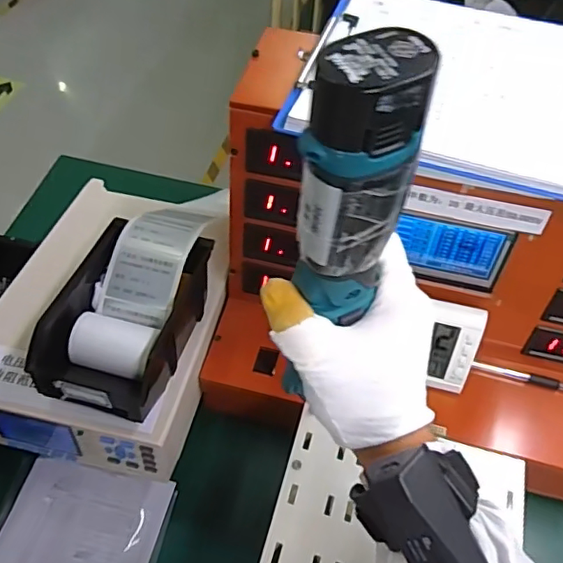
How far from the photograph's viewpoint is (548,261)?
1.571ft

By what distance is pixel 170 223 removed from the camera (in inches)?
21.24

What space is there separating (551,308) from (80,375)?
430mm

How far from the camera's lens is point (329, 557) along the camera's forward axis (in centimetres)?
38.4

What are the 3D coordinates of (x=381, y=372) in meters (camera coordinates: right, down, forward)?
(0.052, 0.048, 0.289)

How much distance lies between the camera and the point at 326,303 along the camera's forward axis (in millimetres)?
280

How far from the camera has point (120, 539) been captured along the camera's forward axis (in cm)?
53.6

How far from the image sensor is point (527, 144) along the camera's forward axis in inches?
17.02

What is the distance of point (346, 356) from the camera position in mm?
280

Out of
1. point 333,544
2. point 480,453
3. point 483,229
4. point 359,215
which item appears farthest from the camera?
point 483,229

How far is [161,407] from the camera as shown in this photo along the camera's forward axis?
481 mm

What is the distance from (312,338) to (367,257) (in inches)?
2.03

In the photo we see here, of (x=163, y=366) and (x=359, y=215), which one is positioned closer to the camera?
(x=359, y=215)

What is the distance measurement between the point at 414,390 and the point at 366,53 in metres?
0.190

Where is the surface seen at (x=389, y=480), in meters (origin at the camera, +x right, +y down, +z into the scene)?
(0.048, 0.088, 0.245)

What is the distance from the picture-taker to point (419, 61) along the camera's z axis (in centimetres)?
18.3

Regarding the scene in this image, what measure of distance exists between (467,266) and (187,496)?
0.355 metres

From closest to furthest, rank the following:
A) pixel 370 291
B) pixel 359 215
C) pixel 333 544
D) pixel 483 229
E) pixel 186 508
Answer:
pixel 359 215 → pixel 370 291 → pixel 333 544 → pixel 483 229 → pixel 186 508

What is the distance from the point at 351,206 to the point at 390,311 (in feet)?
0.299

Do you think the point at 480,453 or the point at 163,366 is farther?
the point at 163,366

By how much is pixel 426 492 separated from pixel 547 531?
40.9 centimetres

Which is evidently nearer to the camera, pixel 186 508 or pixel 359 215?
pixel 359 215

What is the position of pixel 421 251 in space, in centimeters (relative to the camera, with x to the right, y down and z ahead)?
(12.9, -2.7, 50.9)
